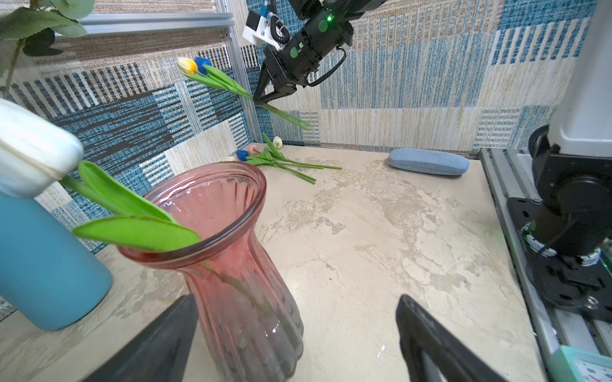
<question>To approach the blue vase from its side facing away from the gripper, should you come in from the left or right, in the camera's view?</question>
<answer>left</answer>
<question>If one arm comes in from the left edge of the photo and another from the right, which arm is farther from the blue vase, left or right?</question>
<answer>right</answer>
